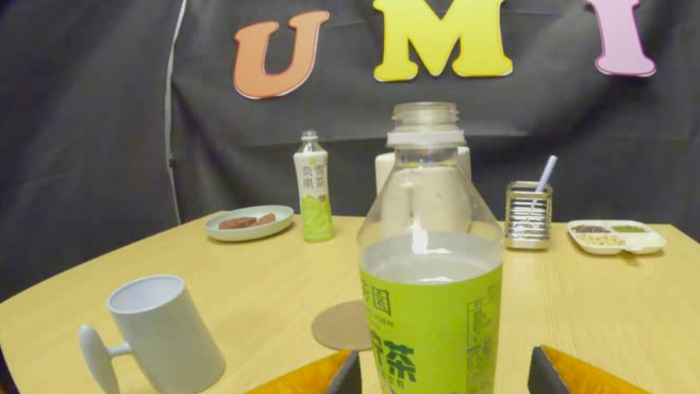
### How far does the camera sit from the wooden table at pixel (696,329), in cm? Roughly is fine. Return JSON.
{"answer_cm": 17}

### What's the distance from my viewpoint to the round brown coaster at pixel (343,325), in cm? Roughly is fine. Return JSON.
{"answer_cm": 32}

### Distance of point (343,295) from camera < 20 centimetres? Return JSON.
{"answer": false}

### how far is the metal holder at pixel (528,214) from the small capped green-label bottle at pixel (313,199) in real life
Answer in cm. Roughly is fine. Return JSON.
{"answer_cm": 36}

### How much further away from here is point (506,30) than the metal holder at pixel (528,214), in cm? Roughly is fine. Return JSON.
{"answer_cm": 19}

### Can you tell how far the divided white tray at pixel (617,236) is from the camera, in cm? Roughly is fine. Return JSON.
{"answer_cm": 41}

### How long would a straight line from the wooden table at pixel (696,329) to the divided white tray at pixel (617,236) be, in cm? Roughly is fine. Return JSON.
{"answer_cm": 26}

